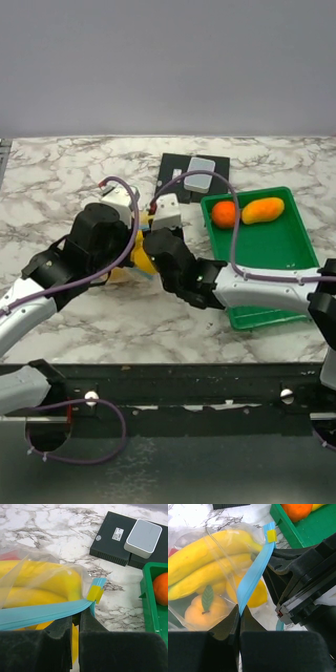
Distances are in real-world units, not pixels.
spatial distance point (310, 530) to point (333, 626): 36 centimetres.
distance camera to point (205, 616): 22 centimetres.
deeper object, point (262, 534) vs point (296, 555): Point (262, 534).
Euclidean point (262, 534)–point (262, 554): 4 centimetres.
nearest pick (point (262, 554), point (310, 530)): Point (262, 554).
